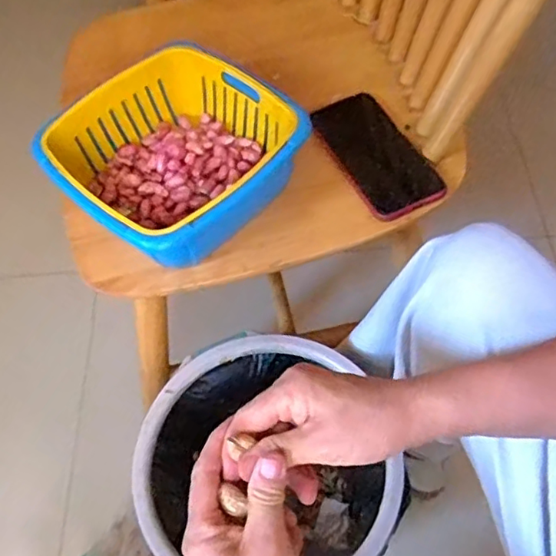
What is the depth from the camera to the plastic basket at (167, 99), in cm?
53.8
